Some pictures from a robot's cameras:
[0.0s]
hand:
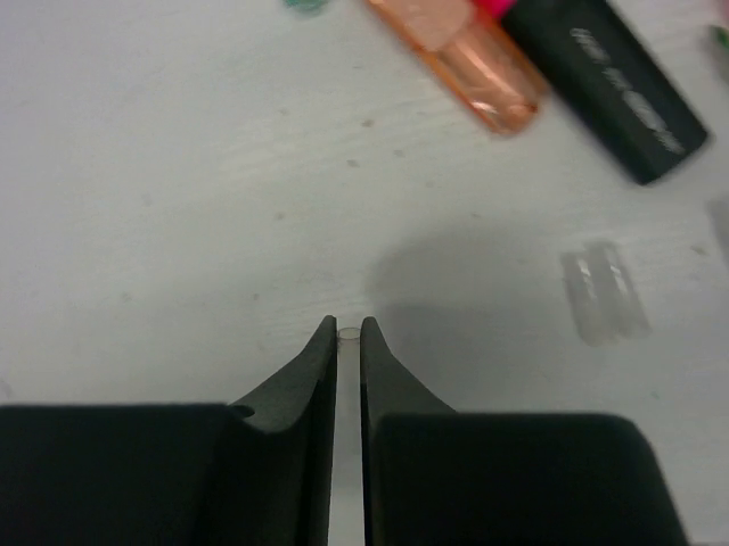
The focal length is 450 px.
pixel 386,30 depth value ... 157 mm
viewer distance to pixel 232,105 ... 174 mm
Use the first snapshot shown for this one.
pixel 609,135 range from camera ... 142 mm
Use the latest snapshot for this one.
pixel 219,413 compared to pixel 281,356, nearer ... Pixel 219,413
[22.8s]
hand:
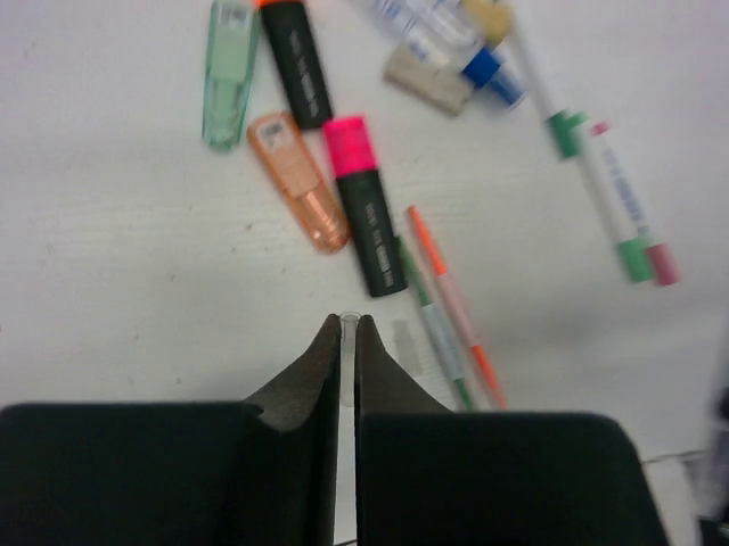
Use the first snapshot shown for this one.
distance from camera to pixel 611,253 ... 158 mm
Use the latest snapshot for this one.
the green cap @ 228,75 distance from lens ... 268 mm
